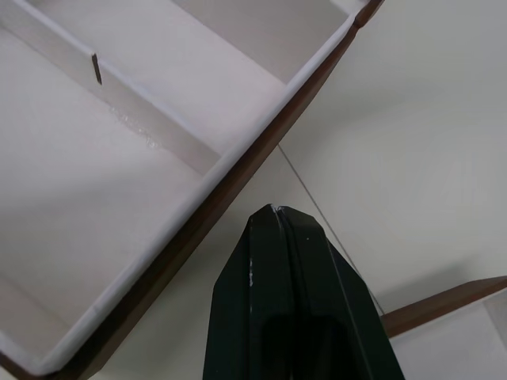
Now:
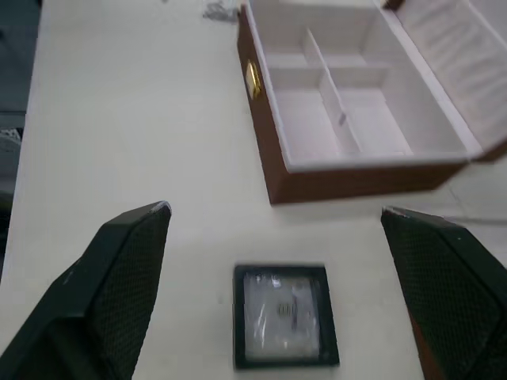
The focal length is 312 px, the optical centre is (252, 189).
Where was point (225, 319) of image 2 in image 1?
out of view
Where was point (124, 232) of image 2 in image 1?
on the gripper
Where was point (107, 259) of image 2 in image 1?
on the gripper
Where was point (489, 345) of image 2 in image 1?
on the gripper
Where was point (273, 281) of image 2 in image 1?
out of view
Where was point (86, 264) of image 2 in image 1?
on the gripper
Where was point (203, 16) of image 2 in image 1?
out of view
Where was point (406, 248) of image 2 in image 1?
on the gripper
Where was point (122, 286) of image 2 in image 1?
on the gripper
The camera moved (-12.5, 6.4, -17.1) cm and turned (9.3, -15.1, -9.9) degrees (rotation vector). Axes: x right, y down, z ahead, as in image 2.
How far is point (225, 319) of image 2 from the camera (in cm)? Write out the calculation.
Match in image 1: out of view, so can't triangulate
Depth ≈ 21.4 cm
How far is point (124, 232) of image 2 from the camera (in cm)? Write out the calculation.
Match in image 1: it moves with the camera, so can't triangulate
Depth ≈ 7.2 cm
